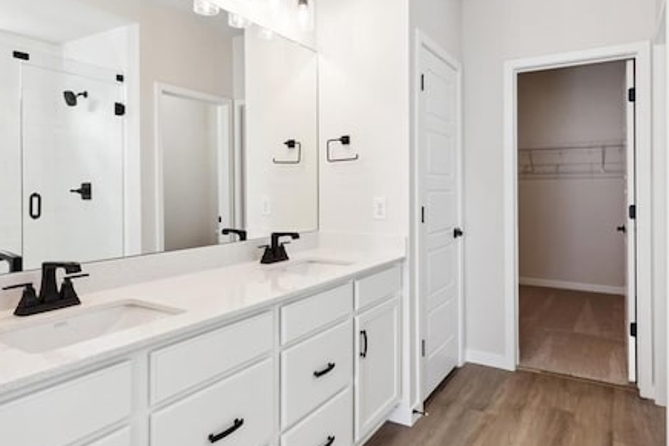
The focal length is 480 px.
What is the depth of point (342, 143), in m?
2.67
